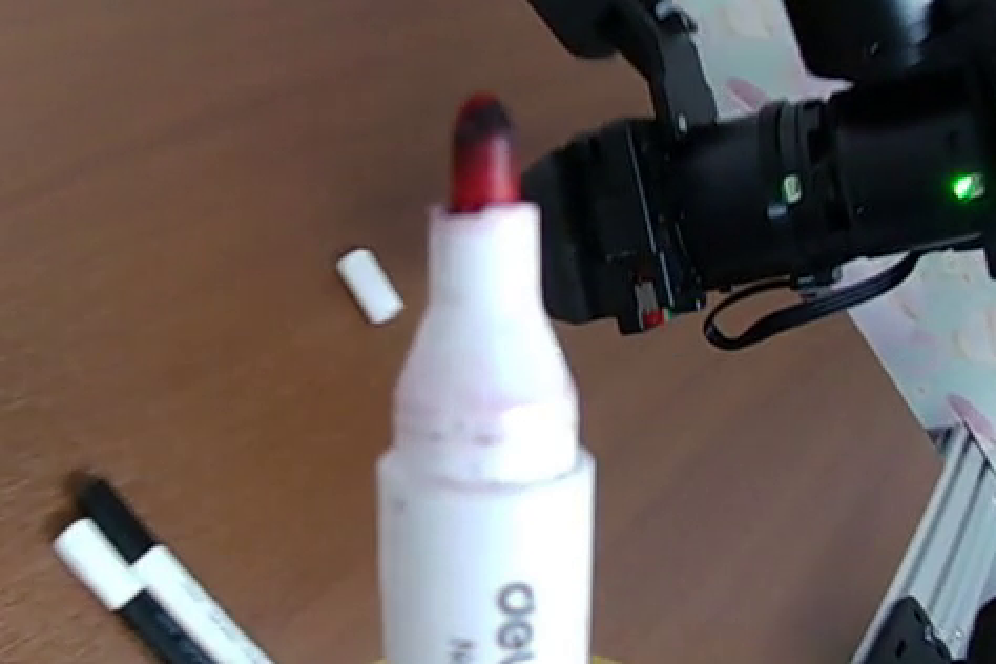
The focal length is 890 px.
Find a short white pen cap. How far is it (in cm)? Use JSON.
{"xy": [370, 284], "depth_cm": 38.8}
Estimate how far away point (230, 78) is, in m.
0.420
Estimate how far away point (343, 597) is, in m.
0.317
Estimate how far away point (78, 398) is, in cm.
30.0
